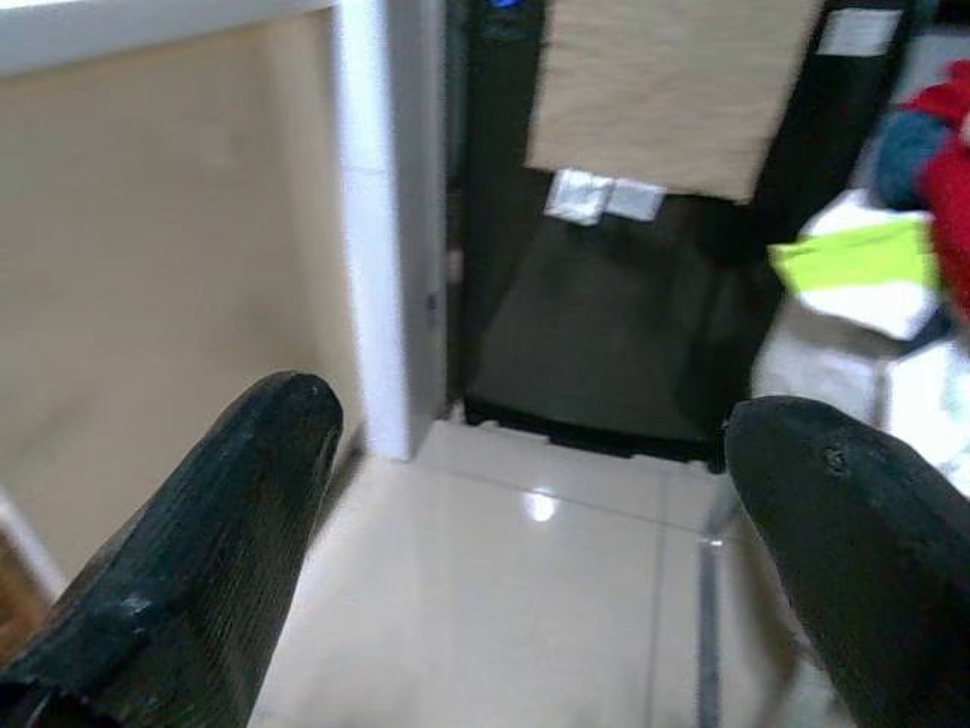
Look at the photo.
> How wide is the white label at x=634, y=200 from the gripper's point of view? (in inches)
Roughly 2.6 inches.
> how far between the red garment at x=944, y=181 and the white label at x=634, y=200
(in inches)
Roughly 17.7 inches.
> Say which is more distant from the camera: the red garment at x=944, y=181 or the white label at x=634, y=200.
The white label.
